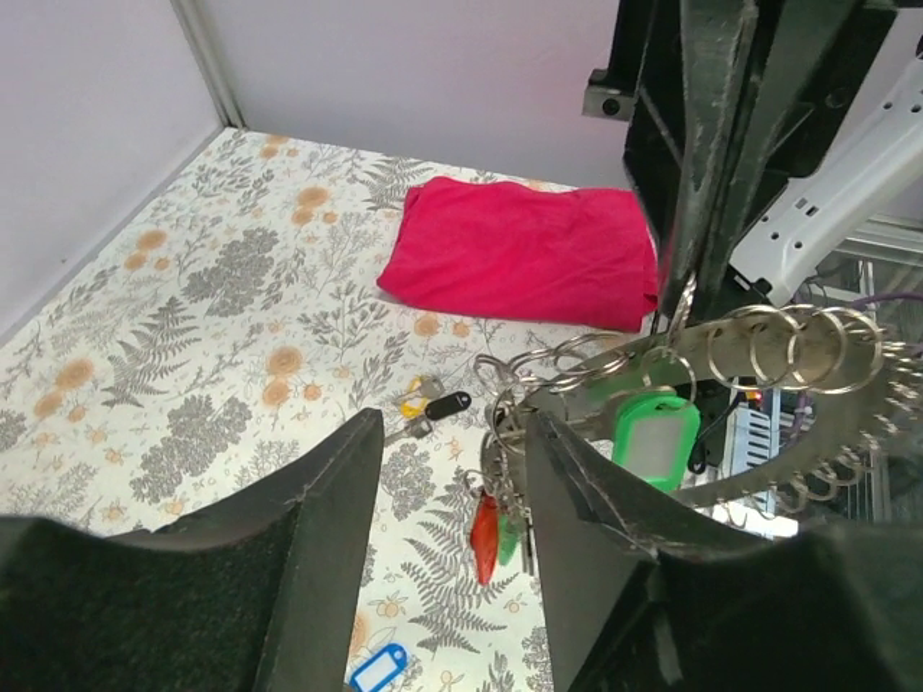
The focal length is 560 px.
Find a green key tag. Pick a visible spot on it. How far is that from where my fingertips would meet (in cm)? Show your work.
Where the fingertips would meet: pixel (451, 423), depth ≈ 14.9 cm
Green key tag: pixel (656, 437), depth ≈ 14.5 cm
Forward = object depth − fingertip depth = 14.5 − 14.9 = -0.4 cm
Right of the fingertips ≈ 5.3 cm
Down from the fingertips ≈ 0.3 cm
Straight-line distance = √(forward² + right² + down²) = √((-0.4)² + 5.3² + 0.3²) = 5.3 cm
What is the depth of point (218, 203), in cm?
77.9
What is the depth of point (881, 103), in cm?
40.8
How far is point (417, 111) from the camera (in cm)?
81.0
